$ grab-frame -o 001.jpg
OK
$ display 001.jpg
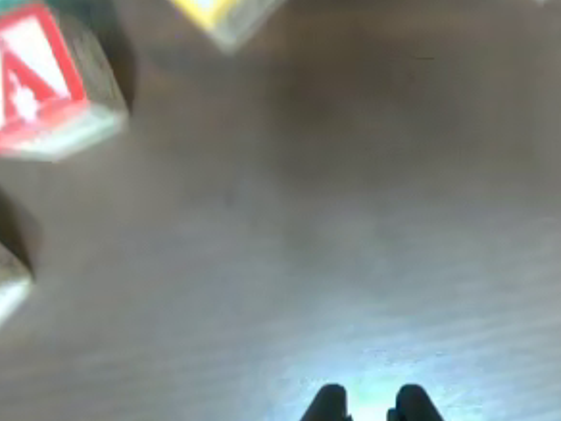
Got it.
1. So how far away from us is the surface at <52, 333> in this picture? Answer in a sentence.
The camera is 20.5 centimeters from the surface at <52, 333>.
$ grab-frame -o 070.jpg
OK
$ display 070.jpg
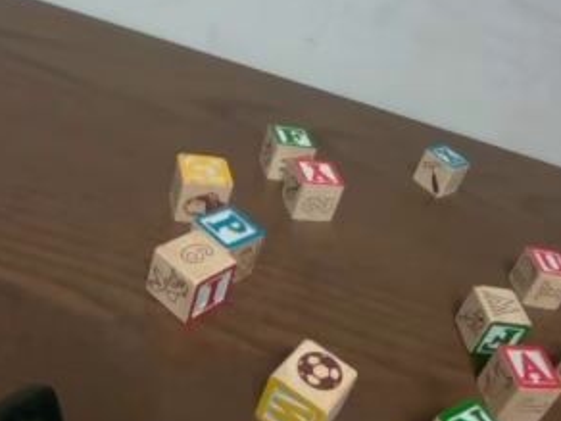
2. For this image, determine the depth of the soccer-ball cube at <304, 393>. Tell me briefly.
Depth: 26.7 centimeters.
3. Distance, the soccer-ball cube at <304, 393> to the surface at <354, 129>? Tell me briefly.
33.1 centimeters or so.
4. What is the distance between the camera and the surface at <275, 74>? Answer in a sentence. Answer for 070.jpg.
I'd estimate 60.7 centimeters.
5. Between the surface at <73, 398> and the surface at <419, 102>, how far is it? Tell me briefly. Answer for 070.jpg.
Around 44.7 centimeters, point to point.
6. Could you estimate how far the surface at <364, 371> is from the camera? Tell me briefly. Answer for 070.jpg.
32.8 centimeters.
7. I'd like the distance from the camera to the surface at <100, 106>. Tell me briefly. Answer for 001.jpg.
17.9 centimeters, roughly.
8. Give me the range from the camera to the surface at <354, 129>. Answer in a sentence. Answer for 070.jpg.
The camera is 55.7 centimeters from the surface at <354, 129>.
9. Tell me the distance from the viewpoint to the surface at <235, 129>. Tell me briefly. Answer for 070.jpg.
Roughly 49.6 centimeters from the viewpoint.
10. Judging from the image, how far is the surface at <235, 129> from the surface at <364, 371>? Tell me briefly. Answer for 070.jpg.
About 23.7 centimeters, straight-line.
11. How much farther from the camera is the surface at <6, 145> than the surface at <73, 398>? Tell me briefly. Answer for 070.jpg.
By about 12.9 centimeters.
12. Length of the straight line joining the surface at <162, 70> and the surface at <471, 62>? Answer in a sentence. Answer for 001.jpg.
It comes to 9.6 centimeters.
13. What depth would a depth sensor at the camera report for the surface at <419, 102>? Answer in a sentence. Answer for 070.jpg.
It's roughly 61.2 centimeters from the lens.
